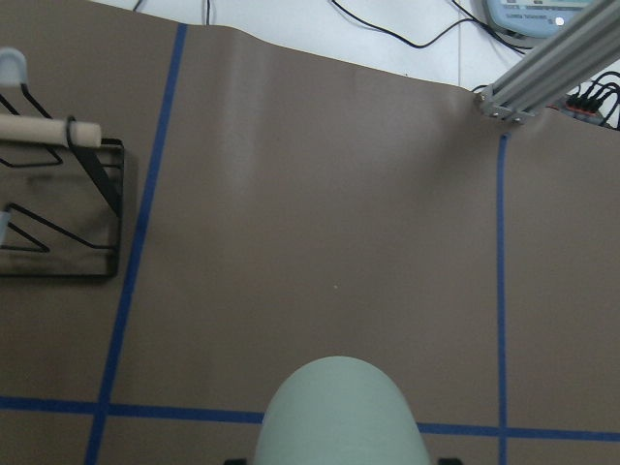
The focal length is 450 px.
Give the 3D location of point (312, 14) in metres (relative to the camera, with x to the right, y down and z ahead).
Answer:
(0.003, -0.316, 0.644)

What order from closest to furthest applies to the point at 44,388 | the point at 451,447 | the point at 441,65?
the point at 44,388 < the point at 451,447 < the point at 441,65

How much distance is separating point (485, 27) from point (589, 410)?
0.571 m

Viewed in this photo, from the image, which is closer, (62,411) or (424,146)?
(62,411)

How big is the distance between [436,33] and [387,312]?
457 millimetres

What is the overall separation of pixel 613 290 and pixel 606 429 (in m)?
0.166

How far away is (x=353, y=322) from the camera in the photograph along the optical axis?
46.3 centimetres

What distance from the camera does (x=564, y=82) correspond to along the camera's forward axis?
19.30 inches

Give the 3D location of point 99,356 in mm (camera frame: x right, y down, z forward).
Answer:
(-186, 107, 396)

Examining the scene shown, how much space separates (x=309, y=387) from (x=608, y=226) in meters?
0.567

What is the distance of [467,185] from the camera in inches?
21.06

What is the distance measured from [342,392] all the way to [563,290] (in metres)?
0.475

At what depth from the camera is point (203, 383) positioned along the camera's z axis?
1.356 feet

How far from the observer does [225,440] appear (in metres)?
0.407

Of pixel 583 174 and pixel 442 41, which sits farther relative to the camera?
pixel 442 41

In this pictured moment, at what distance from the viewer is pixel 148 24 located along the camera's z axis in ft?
1.568

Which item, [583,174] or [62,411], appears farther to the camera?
[583,174]

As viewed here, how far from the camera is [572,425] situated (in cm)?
50.2

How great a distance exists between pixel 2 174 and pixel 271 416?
0.381 metres

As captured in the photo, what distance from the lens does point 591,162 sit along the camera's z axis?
0.594 metres

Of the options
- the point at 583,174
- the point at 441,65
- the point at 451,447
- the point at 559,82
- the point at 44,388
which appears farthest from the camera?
the point at 441,65

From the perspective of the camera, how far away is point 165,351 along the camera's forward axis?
0.411m

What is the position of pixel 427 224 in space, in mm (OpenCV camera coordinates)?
(133, -12, 510)
